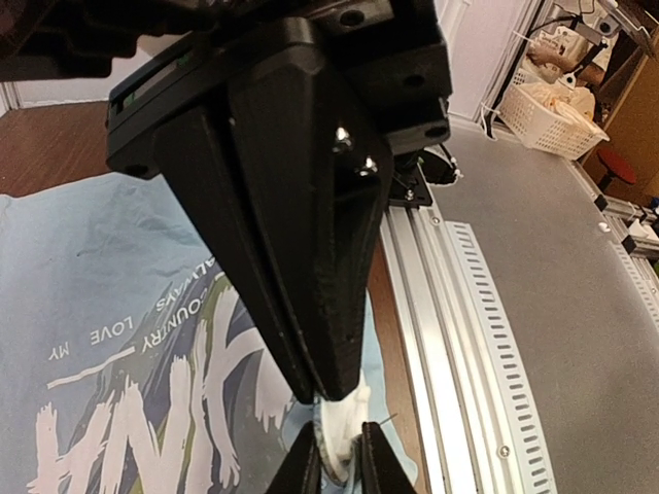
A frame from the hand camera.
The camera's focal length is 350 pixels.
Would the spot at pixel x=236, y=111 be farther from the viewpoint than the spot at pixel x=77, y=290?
no

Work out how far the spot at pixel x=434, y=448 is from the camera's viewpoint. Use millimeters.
245 millimeters

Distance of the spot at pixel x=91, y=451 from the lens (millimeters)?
186 millimeters

